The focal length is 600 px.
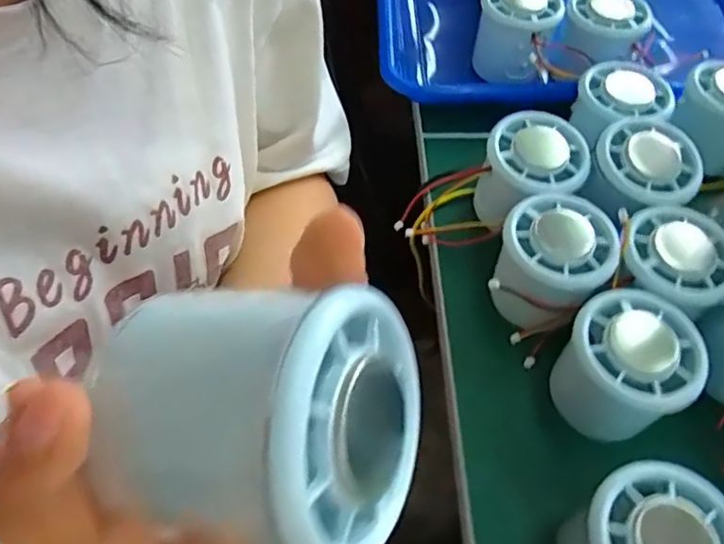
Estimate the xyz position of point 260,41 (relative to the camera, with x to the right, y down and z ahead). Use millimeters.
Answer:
(-51, -115, 291)

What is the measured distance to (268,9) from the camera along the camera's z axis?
28.6cm

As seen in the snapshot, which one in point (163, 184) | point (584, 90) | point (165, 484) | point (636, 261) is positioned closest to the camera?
point (165, 484)

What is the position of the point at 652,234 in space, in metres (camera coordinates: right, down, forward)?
(0.144, -0.019, 0.293)

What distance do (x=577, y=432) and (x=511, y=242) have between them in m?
0.098

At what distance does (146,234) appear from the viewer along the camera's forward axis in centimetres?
23.7

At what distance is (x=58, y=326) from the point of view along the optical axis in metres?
0.218

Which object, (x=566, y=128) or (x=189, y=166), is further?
(x=566, y=128)

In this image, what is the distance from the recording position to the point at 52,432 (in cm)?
11.7

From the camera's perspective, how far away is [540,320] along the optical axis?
31.5 cm

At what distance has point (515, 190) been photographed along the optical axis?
31.6 cm

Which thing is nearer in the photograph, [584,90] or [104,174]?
[104,174]

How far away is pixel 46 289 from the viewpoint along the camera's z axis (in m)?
0.210

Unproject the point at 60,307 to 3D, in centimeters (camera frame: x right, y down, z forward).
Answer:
(-10.8, 1.3, 21.6)

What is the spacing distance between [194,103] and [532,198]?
17.4 centimetres

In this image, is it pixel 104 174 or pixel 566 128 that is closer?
pixel 104 174

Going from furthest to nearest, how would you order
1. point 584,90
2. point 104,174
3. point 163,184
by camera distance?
point 584,90
point 163,184
point 104,174

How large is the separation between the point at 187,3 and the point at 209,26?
16 millimetres

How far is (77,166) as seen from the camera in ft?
0.677

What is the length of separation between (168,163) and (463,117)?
25.0 centimetres

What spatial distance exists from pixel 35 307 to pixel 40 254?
0.018m

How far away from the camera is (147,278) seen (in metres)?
0.252

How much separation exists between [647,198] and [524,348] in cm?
10.1
